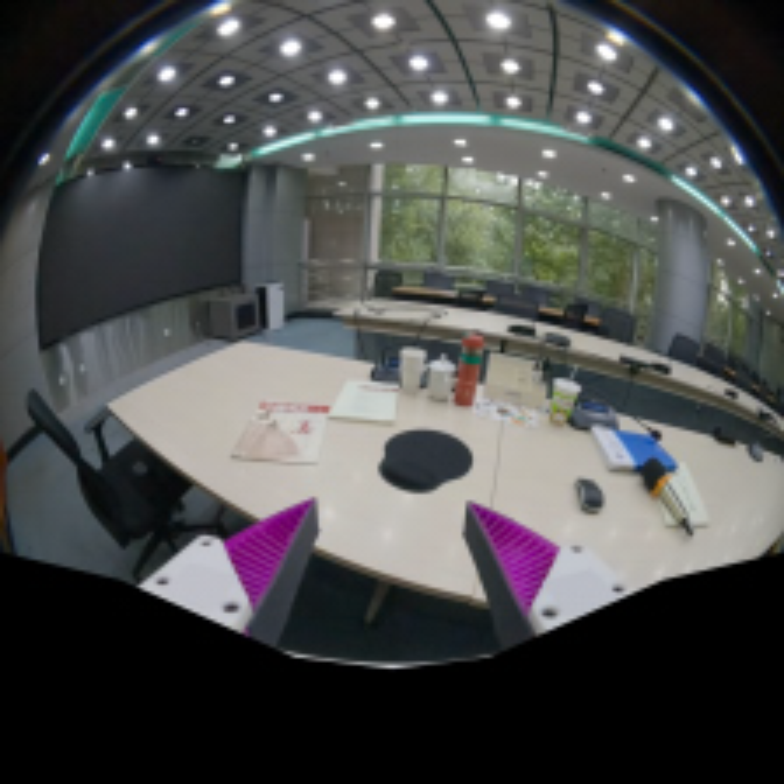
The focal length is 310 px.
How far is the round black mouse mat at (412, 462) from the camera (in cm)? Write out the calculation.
Real size ≈ 21.1 cm
Endpoints: (379, 462), (470, 462)
Size in pixels = 470 - 379 = 91 px
Distance from the camera = focal length · real size / size in pixels = 310 · 21.1 / 91 = 71.9 cm
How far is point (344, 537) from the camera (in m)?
0.477
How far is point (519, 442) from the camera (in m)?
0.773
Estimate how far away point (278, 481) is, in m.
0.591
